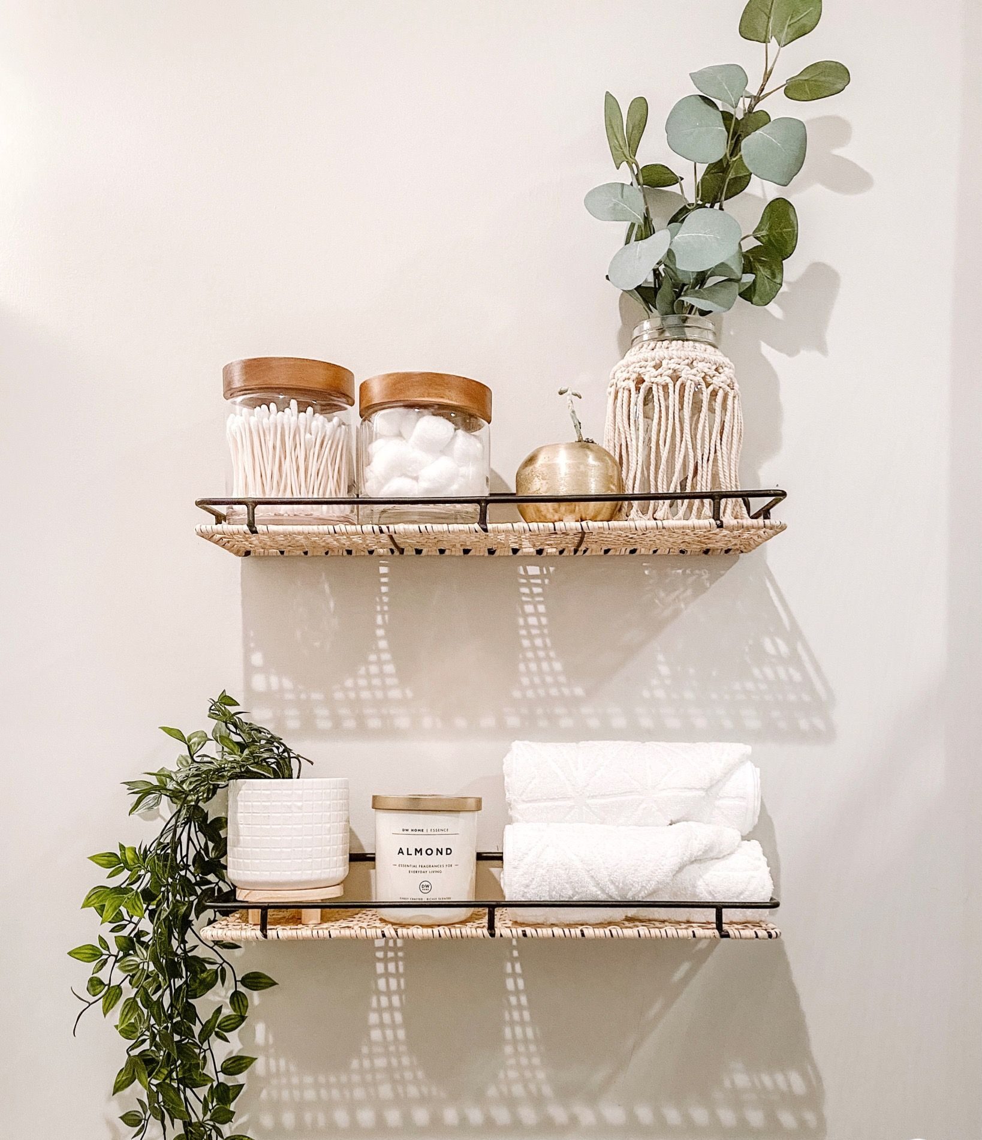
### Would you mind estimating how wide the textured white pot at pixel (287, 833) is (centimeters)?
9

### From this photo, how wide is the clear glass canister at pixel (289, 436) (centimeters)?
9

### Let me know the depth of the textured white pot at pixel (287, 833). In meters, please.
1.14

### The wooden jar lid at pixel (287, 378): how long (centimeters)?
10

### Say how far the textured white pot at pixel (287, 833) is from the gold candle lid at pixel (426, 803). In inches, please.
4

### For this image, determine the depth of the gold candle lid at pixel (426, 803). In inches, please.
44

